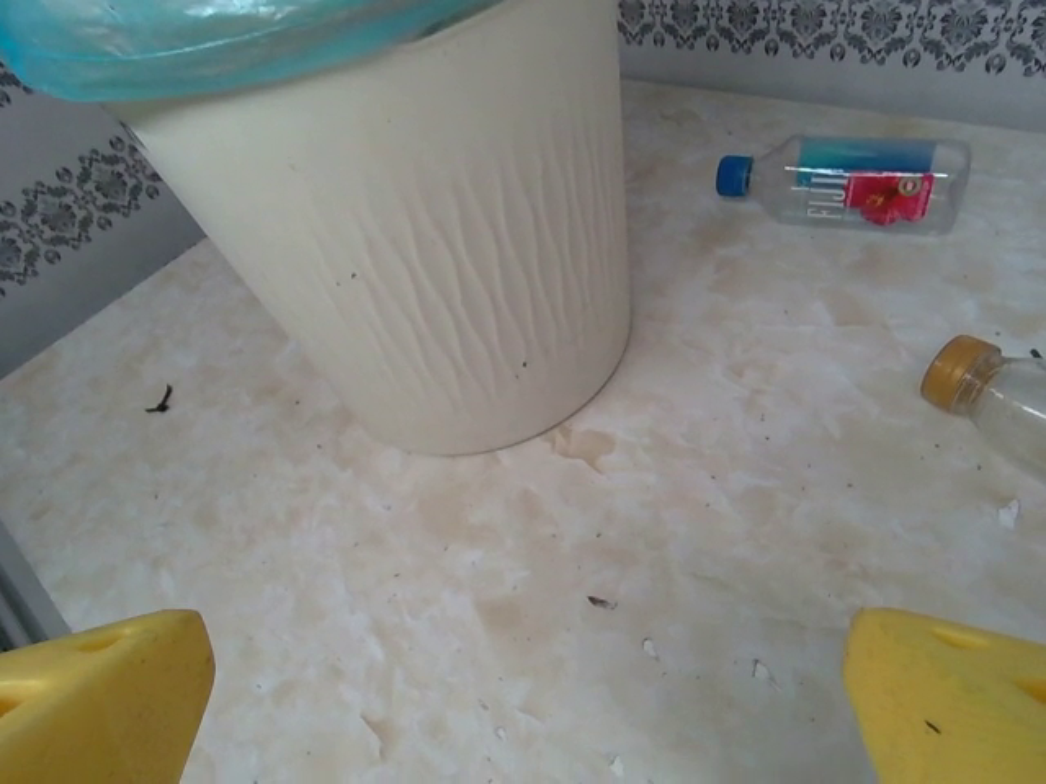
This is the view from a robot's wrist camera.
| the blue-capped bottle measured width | 0.06 m |
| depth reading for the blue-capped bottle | 0.43 m |
